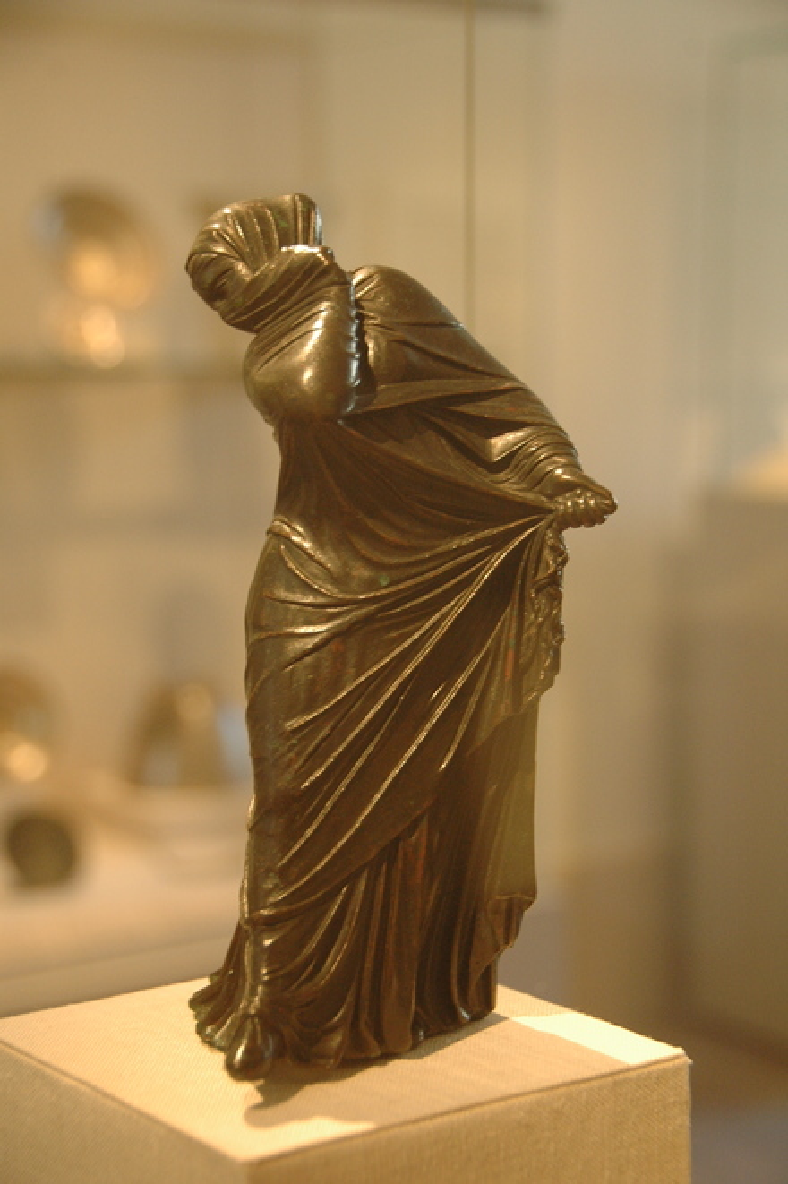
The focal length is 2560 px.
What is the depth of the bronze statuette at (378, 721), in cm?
62.2
